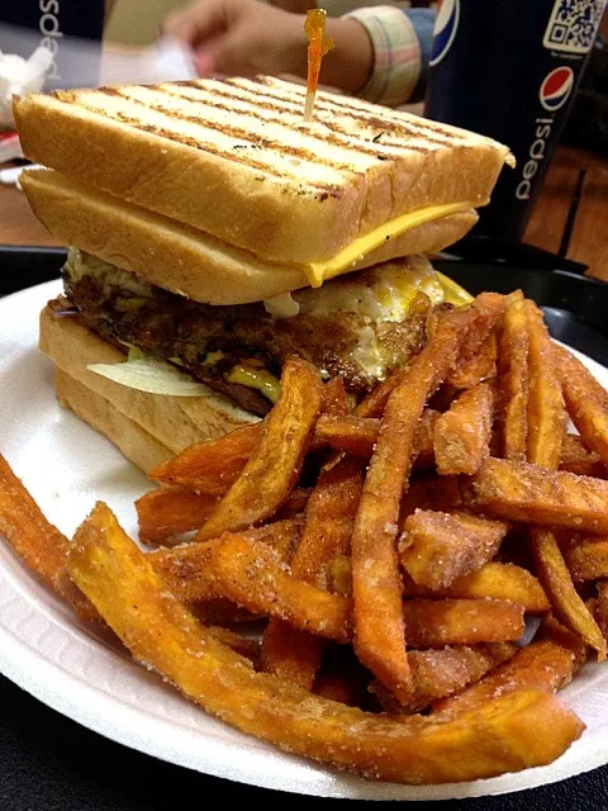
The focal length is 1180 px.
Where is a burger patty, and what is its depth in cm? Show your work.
Position in the image: (241, 335)
Opposite edges: (56, 307), (416, 352)
Span in the image = √((416 − 56)² + (352 − 307)²) = 363 px
Real span ≈ 9.9 cm
Depth = focal length × real span ÷ span in the image = 1180 × 9.9 ÷ 363 = 32.2 cm
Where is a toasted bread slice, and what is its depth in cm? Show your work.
Position in the image: (259, 161)
Opposite edges: (19, 131), (490, 184)
Span in the image = √((490 − 19)² + (184 − 131)²) = 474 px
Real span ≈ 13.0 cm
Depth = focal length × real span ÷ span in the image = 1180 × 13.0 ÷ 474 = 32.4 cm
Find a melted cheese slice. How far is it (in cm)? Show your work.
Position in the image: (379, 240)
Opposite edges: (307, 276), (478, 202)
Span in the image = √((478 − 307)² + (276 − 202)²) = 186 px
Real span ≈ 5.0 cm
Depth = focal length × real span ÷ span in the image = 1180 × 5.0 ÷ 186 = 31.7 cm
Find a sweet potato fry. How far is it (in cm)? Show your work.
Position in the image: (293, 703)
Opposite edges: (69, 567), (540, 764)
Span in the image = √((540 − 69)² + (764 − 567)²) = 511 px
Real span ≈ 10.3 cm
Depth = focal length × real span ÷ span in the image = 1180 × 10.3 ÷ 511 = 23.8 cm
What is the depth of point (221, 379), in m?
0.320
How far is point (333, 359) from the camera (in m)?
0.314
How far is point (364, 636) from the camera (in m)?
0.239
